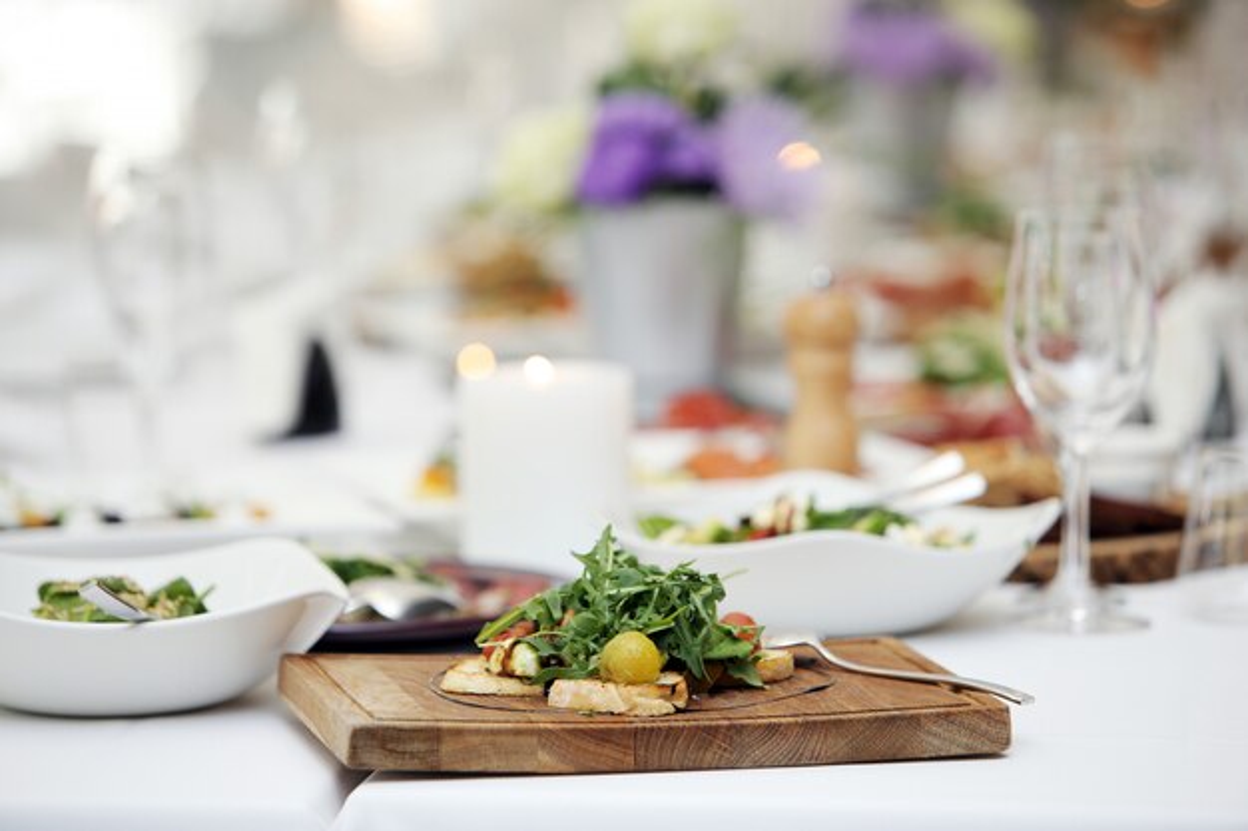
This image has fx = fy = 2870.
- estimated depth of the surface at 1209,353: 222.6 centimeters
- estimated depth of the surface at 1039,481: 183.6 centimeters
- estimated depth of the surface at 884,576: 153.2 centimeters
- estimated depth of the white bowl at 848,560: 151.7 centimeters
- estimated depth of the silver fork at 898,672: 137.1 centimeters
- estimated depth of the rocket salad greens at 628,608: 134.3 centimeters
